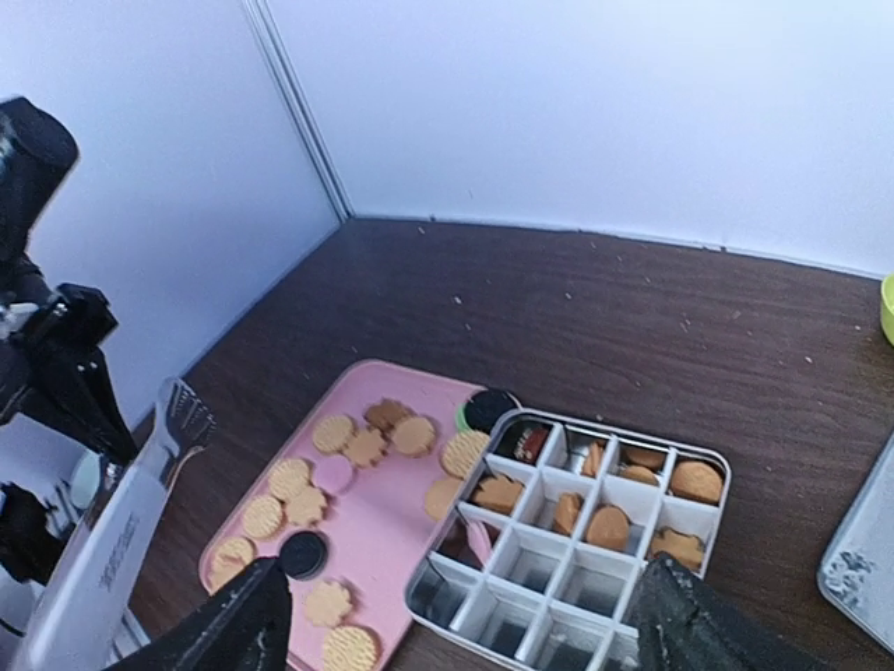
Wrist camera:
In the camera image, does the pale pink round cookie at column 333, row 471 fail to be on the gripper's left? No.
From the wrist camera's view, on which side of the gripper, left or right, could another object sit without sharing the pale pink round cookie's side? Right.
